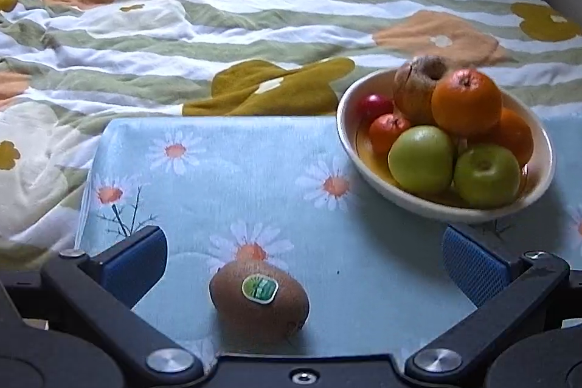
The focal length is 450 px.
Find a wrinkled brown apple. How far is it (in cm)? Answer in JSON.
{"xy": [414, 80], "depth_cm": 38.4}
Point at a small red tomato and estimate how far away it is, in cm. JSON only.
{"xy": [373, 104], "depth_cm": 40.6}
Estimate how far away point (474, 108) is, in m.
0.326
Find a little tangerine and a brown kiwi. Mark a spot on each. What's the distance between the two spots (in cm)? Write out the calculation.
Little tangerine: at (468, 102), depth ≈ 32.7 cm
Brown kiwi: at (258, 300), depth ≈ 24.7 cm
Gap in the image plane ≈ 19.1 cm
Depth gap = 32.7 - 24.7 = 8.0 cm
Total distance = √(gap in the image plane² + depth gap²) = √(19.1² + 8.0²) = 20.7 cm
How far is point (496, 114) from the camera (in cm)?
33.0
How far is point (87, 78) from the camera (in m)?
0.802
